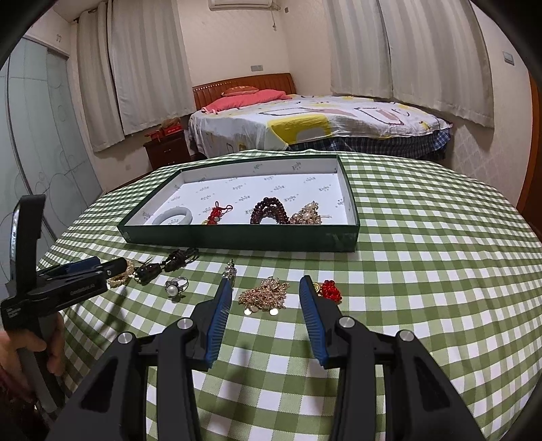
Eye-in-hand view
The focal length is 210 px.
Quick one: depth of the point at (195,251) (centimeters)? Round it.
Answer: 23 cm
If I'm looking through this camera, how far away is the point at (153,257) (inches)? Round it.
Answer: 10 in
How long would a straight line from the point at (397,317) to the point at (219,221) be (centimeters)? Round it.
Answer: 24 cm
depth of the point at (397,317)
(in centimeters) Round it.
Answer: 14 cm
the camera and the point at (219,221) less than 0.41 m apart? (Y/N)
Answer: Y
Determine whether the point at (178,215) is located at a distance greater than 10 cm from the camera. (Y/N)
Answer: Y
